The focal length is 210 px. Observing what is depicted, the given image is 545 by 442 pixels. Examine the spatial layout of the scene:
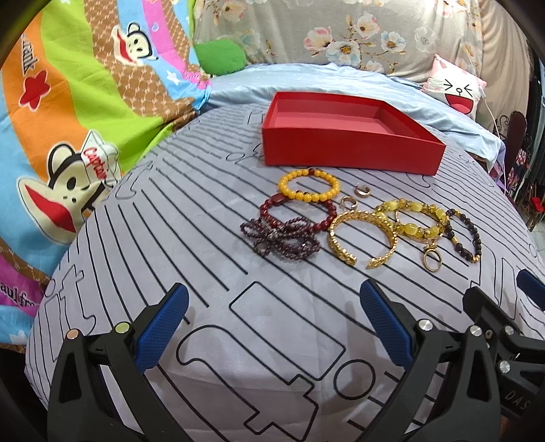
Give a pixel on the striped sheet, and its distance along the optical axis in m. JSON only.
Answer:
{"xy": [204, 279], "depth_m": 0.145}

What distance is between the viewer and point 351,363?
95 millimetres

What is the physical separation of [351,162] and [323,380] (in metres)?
0.223

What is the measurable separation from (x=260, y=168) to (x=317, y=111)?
0.859ft

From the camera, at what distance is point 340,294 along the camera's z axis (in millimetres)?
130

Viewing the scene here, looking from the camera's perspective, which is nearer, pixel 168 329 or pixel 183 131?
pixel 168 329

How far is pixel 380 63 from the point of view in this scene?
3.013 ft

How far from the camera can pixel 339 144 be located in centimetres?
21.6

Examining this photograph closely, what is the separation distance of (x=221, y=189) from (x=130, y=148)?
0.271 meters

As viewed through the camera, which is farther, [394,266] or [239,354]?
[394,266]

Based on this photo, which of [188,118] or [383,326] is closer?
[383,326]

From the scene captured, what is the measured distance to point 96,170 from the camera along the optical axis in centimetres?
26.5

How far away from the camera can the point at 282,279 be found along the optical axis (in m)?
0.143

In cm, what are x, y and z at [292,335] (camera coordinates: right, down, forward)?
(1.2, 6.9, 11.3)

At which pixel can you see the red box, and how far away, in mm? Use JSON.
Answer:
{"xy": [347, 136], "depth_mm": 208}

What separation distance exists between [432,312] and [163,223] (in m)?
0.247

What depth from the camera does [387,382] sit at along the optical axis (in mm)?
82

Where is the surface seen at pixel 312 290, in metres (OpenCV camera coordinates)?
(0.027, 0.047, 0.135)

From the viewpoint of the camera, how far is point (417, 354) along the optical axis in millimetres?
48
